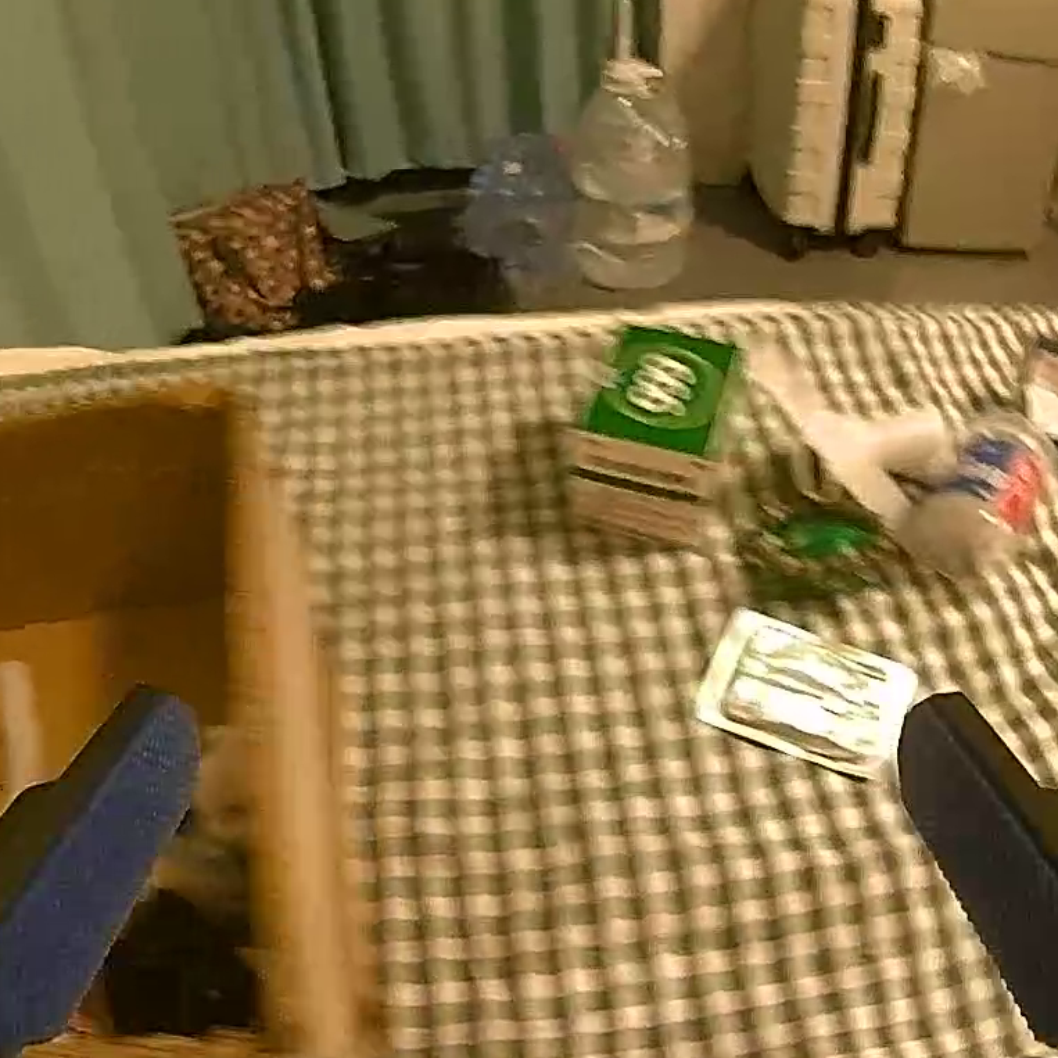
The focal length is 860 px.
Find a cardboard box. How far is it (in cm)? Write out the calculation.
Location: (645, 470)
Edges: (636, 533), (662, 329)
Span in pixels = sqrt((662 - 636)^2 + (533 - 329)^2) = 206 px
Physical span ≈ 10.9 cm
Depth = focal length * physical span / span in pixels = 860 * 10.9 / 206 = 45.5 cm
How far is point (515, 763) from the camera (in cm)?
36.7
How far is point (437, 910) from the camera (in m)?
0.316
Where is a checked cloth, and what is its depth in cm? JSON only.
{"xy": [699, 1021], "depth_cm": 27.4}
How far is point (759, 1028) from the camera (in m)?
0.268
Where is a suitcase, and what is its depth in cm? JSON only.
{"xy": [829, 45], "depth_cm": 146.4}
